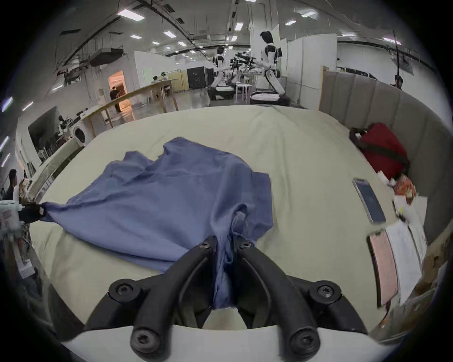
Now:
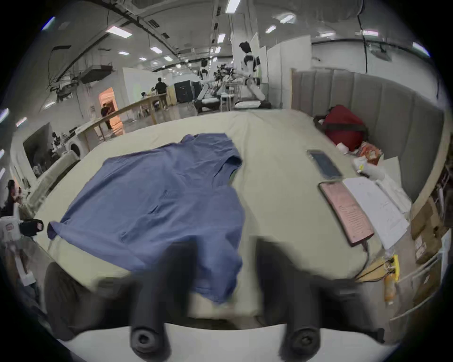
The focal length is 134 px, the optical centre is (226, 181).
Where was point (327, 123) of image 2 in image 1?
[369, 143]
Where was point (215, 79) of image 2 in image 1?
[231, 67]
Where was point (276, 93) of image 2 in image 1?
[294, 88]
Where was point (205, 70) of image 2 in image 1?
[221, 57]
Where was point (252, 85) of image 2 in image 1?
[271, 77]
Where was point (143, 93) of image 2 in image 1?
[155, 77]
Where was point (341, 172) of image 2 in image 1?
[384, 214]
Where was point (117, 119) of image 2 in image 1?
[126, 102]
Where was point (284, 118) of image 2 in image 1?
[318, 124]
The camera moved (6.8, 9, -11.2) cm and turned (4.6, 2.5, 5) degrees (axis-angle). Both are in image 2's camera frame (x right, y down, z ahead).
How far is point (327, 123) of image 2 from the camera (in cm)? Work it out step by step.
Match in image 1: (369, 143)
Lens distortion: too large to triangulate
Estimated depth ≈ 45.7 cm
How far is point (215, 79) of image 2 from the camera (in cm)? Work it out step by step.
Match in image 1: (231, 67)
Lens distortion: too large to triangulate
Estimated depth ≈ 288.1 cm
